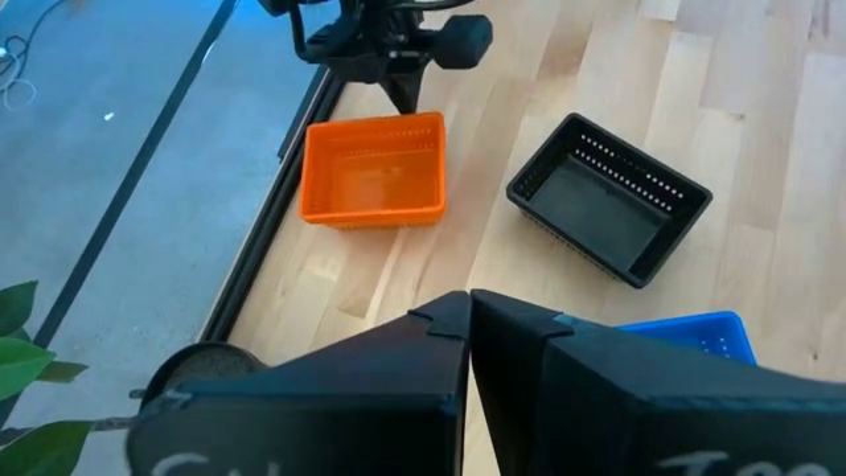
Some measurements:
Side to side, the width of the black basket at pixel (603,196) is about 16.4 centimetres.
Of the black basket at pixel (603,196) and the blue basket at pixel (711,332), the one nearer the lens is the blue basket.
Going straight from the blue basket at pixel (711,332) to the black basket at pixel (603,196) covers 17.8 centimetres.
